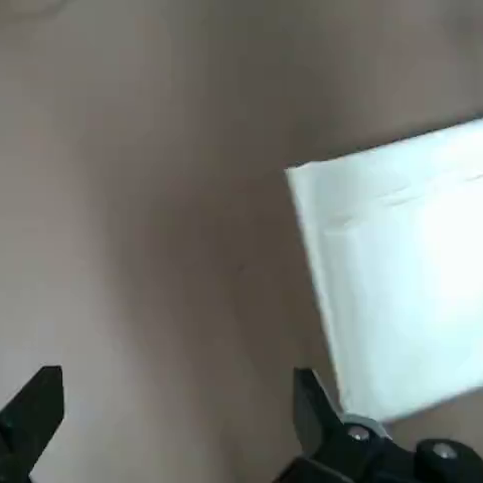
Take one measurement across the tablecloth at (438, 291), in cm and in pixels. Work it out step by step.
Actual size ~ 26.0 cm
Endpoints: (403, 141), (463, 393)
Apparent size = sqrt((463 - 403)**2 + (393 - 141)**2) = 259 px
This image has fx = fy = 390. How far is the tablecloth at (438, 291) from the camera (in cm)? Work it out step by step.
Depth = focal length * actual size / apparent size = 390 * 26.0 / 259 = 39.2 cm
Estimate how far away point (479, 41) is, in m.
0.40
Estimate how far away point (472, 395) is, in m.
0.40
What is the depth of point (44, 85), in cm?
33.9
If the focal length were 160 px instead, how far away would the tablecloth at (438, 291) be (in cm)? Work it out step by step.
Depth = focal length * actual size / apparent size = 160 * 26.0 / 259 = 16.1 cm
